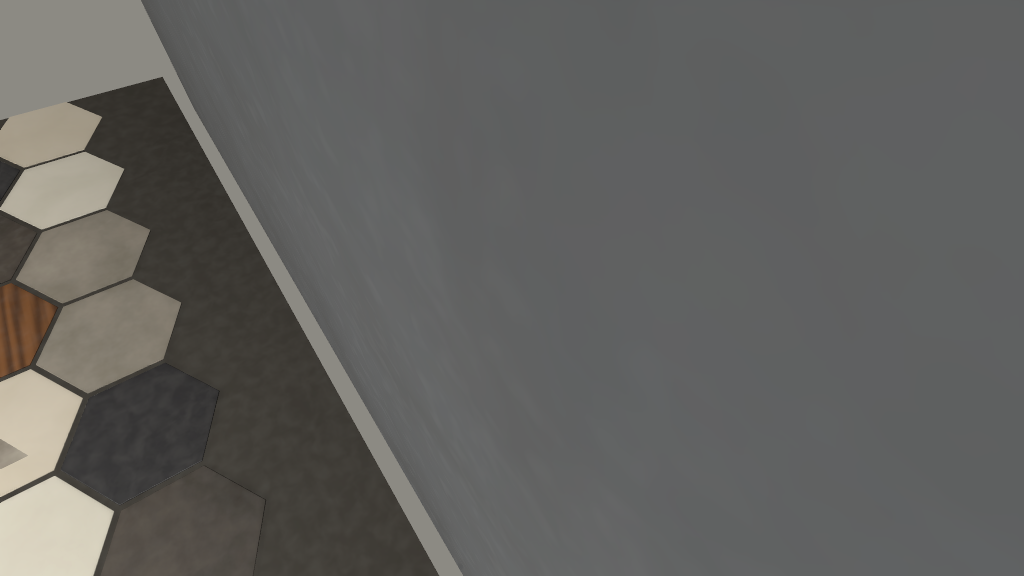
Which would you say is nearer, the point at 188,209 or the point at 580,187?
the point at 580,187

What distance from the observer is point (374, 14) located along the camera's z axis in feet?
0.770

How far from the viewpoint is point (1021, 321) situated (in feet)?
0.267

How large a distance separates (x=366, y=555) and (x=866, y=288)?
1.513 m

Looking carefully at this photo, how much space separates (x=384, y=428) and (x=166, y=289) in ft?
3.351

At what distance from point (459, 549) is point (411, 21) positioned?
1.106 meters

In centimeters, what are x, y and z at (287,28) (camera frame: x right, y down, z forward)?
(-15.8, -18.2, 37.2)

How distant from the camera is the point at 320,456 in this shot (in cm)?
150.8

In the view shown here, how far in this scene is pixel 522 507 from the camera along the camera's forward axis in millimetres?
429

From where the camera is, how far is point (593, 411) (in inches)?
9.02

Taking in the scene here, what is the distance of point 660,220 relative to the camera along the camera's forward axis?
0.139m

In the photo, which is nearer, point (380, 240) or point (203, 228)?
point (380, 240)

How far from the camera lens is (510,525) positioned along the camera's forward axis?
50.8cm

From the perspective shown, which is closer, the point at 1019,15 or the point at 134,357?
the point at 1019,15

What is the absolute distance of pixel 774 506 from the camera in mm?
153

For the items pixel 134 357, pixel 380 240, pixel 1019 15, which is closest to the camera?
pixel 1019 15

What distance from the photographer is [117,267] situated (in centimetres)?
183.1

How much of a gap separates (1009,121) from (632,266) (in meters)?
0.094

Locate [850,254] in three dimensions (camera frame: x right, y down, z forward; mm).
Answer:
(64, -6, 100)

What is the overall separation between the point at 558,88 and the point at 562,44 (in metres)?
0.013

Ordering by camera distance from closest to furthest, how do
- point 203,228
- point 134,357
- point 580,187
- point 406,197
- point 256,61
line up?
1. point 580,187
2. point 406,197
3. point 256,61
4. point 134,357
5. point 203,228

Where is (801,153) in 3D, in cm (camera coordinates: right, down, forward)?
(5.4, -2.5, 9.9)

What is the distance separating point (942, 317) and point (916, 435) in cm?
2.9
